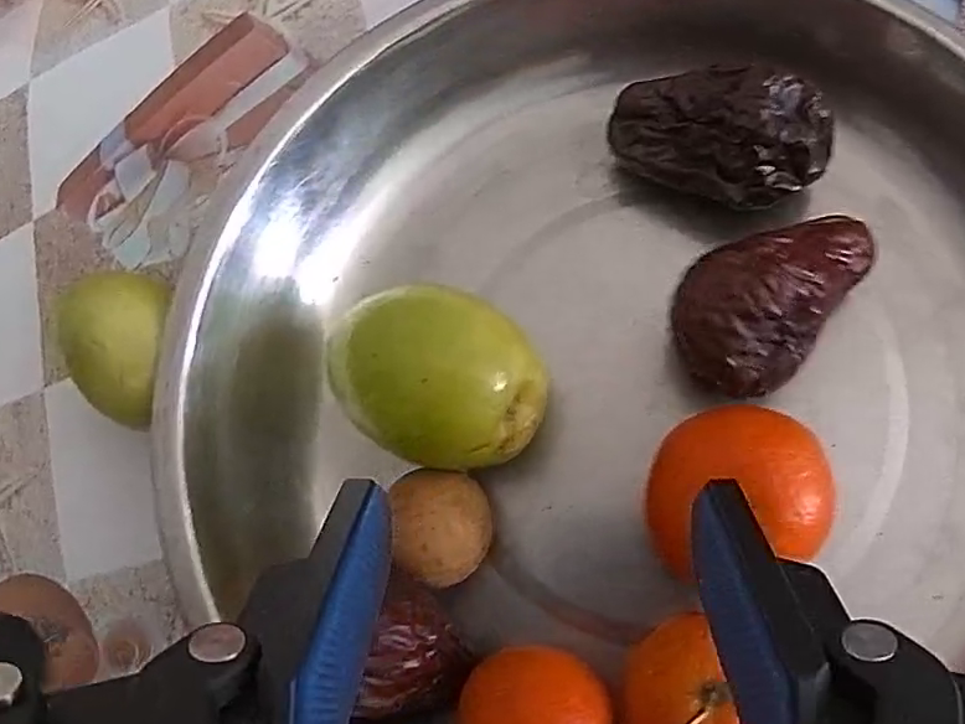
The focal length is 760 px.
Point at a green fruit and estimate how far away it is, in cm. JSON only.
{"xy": [431, 372], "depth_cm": 14.9}
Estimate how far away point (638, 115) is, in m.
0.184
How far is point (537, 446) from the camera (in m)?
0.177
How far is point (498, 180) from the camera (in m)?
0.199
